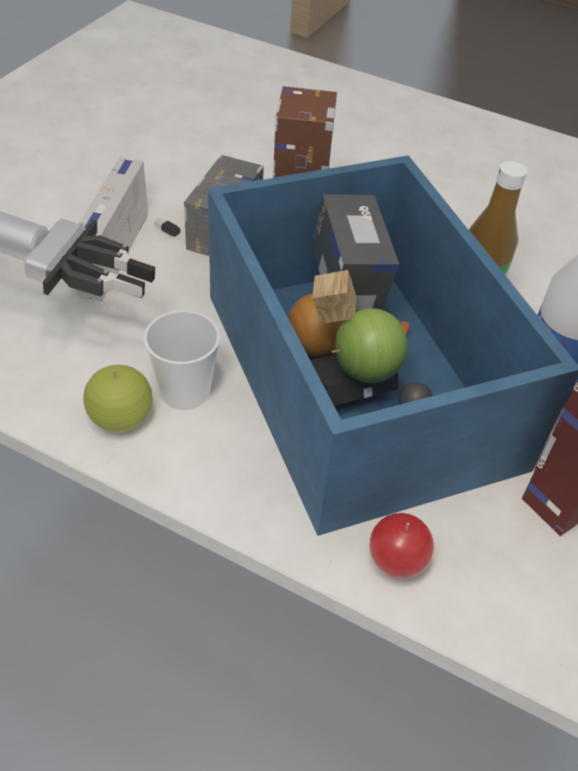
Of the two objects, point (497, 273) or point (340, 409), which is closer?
point (497, 273)

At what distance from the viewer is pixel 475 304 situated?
929 millimetres

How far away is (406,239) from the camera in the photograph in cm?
105.5

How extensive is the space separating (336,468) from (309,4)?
97.22 inches

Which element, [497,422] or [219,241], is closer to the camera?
[497,422]

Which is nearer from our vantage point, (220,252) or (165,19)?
(220,252)

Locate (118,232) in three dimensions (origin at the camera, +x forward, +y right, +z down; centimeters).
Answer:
(107.4, -22.3, -20.0)

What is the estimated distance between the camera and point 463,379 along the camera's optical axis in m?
1.00

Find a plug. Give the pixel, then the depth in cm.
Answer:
(168, 227), 115.4 cm

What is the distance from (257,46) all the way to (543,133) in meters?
0.55

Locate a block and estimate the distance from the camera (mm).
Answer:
[334, 297], 863 mm

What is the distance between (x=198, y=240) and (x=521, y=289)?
448 millimetres

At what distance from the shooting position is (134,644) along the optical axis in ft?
4.60

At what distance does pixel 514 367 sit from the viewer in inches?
34.71

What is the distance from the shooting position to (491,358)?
92.2cm

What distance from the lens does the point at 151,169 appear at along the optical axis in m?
1.26

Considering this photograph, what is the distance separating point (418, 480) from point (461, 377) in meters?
0.21

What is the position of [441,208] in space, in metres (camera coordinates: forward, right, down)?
(0.955, 0.177, -0.206)

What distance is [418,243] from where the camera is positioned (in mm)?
1025
